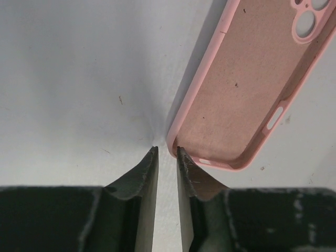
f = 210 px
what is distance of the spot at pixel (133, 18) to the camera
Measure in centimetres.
11.7
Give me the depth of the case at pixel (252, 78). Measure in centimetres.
14.7
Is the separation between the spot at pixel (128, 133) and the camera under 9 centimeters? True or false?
False.
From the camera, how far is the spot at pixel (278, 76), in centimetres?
15.0
